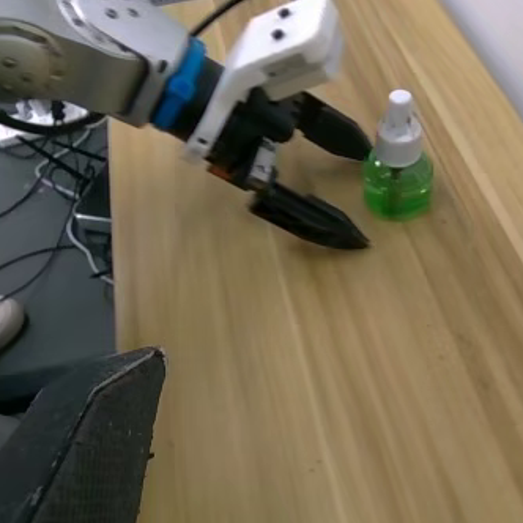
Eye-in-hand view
the bottle @ [397, 169] width estimate	3 cm
length of the bottle @ [397, 169]	8 cm
